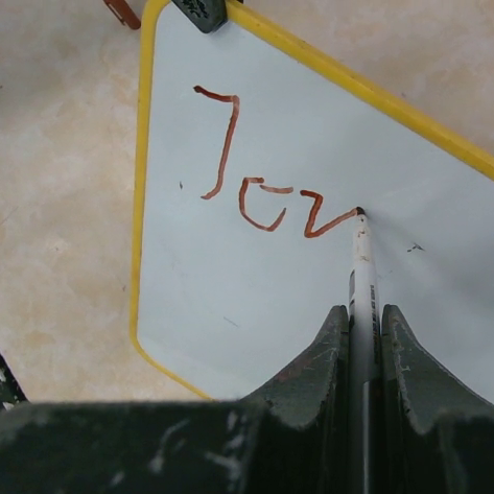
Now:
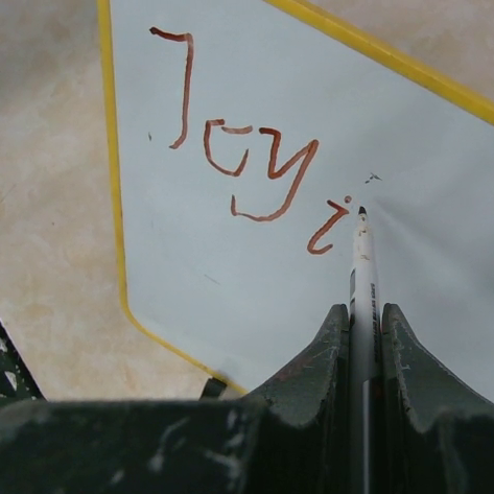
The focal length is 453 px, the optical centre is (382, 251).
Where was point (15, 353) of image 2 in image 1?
[14, 383]
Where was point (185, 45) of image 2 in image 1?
[230, 106]
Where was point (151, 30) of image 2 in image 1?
[196, 89]
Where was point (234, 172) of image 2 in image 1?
[268, 227]
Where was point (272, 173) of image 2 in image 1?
[308, 233]
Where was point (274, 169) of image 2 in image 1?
[311, 229]
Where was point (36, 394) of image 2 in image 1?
hidden
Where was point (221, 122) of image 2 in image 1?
[260, 180]
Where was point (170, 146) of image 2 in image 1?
[202, 197]
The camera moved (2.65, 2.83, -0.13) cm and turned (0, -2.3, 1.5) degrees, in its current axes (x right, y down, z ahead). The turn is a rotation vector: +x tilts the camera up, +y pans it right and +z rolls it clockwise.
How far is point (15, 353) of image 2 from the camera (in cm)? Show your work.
In image 1: (14, 383)
Lens distortion: too large to triangulate
Depth ≈ 37.0 cm
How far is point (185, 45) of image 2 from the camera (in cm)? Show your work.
In image 1: (230, 106)
Lens distortion: small
Without the rotation = (230, 106) rotated by (0, 2.3, -1.5) degrees = (246, 112)
Disparity in y = 112 - 45 = 67 px
Pixels from centre = 112 - 251 = -139 px
Depth = (focal length × move down - pixels from centre × move ahead) / disparity = (453 × 2.83 - (-139) × (-0.13)) / 67 = (1281.99 - 18.07) / 67 = 1263.92 / 67 = 18.9 cm
